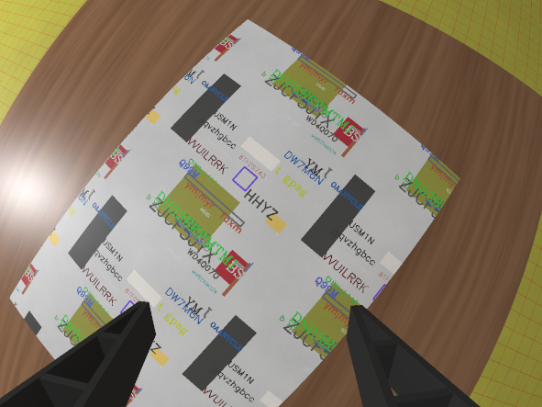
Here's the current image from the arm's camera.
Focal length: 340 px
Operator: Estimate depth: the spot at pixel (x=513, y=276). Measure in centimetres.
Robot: Roughly 17.6 centimetres from the viewpoint.
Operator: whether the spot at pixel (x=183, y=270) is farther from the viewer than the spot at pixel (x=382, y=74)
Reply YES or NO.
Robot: NO.
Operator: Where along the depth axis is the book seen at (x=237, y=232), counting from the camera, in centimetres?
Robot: Close to 16.2 centimetres.
